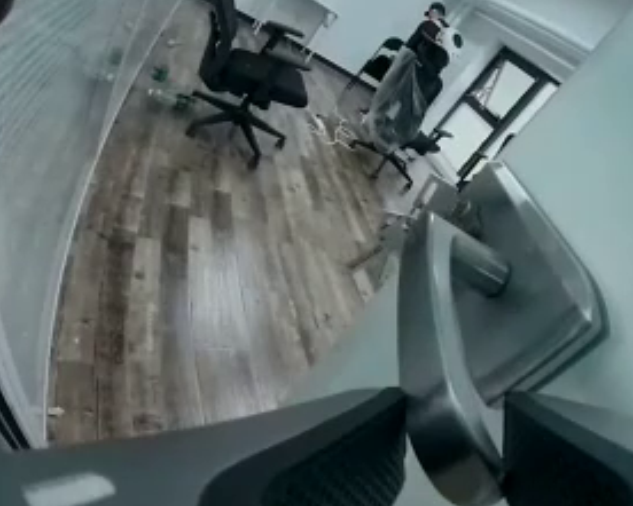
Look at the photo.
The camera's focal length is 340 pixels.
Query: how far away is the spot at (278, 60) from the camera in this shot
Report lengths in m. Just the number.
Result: 1.683
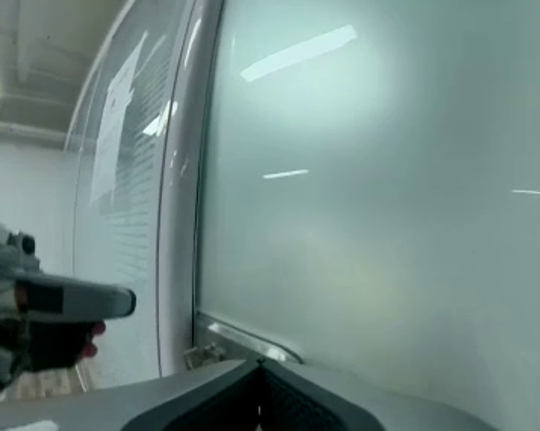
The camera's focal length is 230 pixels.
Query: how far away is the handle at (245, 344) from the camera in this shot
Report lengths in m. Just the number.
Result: 0.233
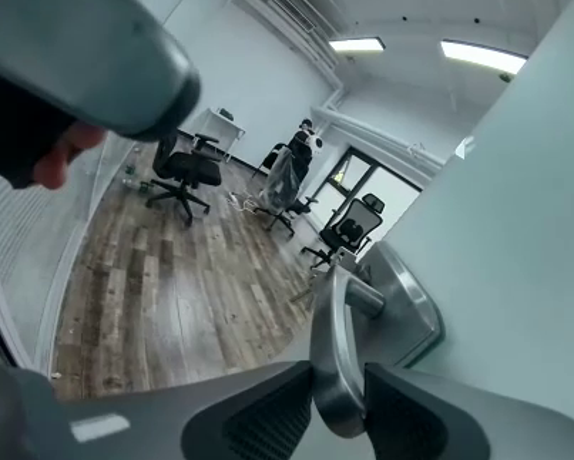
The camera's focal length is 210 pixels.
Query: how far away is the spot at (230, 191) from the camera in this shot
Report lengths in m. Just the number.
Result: 2.920
